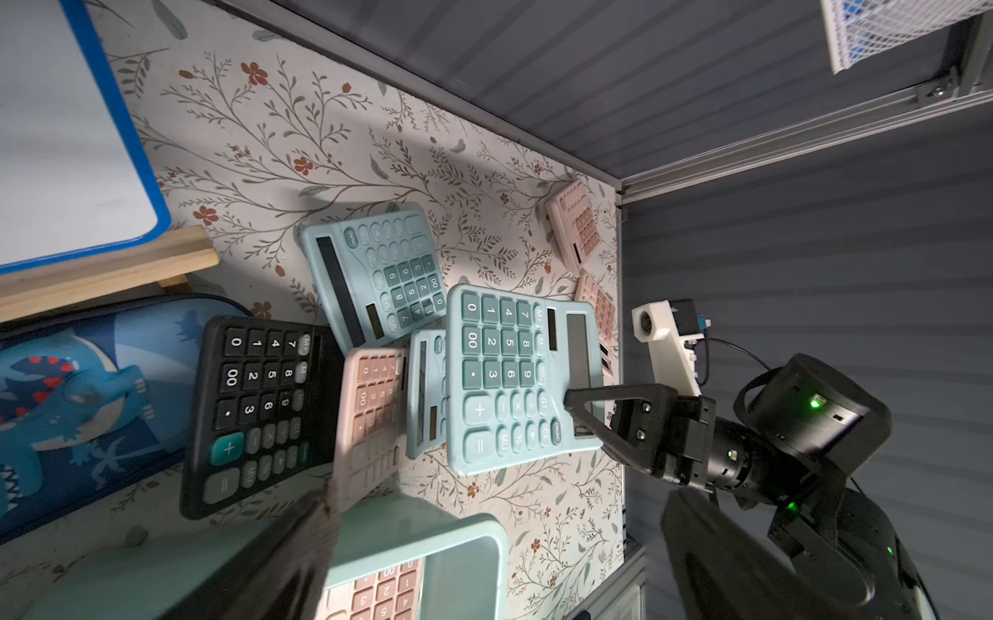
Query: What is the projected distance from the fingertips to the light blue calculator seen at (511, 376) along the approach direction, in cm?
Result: 13.2 cm
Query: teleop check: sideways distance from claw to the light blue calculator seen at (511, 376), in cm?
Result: Right 1.1 cm
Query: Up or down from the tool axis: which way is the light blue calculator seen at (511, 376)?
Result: Down
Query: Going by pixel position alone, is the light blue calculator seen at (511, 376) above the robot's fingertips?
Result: Yes
